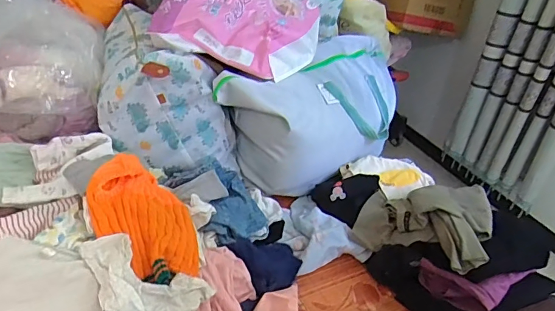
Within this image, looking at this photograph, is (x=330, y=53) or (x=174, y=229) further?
(x=330, y=53)

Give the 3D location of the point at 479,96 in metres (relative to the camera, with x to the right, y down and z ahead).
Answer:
(0.916, -0.266, 1.952)

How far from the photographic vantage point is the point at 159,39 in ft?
3.668

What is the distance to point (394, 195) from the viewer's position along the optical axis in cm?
119.8

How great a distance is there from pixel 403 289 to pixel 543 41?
4.018 feet

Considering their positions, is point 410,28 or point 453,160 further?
point 453,160

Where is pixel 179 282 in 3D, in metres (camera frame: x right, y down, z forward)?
(-0.173, 0.225, 0.764)

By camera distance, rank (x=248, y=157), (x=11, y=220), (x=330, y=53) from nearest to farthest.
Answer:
(x=11, y=220) → (x=248, y=157) → (x=330, y=53)

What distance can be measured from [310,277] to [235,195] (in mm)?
266

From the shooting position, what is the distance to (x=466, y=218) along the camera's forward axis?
3.151ft

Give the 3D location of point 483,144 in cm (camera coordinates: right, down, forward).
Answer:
(94.7, -5.2, 198.4)

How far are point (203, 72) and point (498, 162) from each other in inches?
57.94

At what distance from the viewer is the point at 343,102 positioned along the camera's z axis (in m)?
1.180

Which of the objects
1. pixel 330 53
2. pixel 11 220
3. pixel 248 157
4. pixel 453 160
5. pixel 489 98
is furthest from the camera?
pixel 453 160

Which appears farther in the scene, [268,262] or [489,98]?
[489,98]

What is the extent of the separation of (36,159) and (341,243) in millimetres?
735

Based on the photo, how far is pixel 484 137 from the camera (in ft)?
6.460

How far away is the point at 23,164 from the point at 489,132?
1813 mm

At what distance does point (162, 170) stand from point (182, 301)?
40.4 cm

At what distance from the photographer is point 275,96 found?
1.100 meters

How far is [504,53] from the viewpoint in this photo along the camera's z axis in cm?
184.6

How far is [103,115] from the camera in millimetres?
1004

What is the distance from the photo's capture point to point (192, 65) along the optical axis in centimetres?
102.6
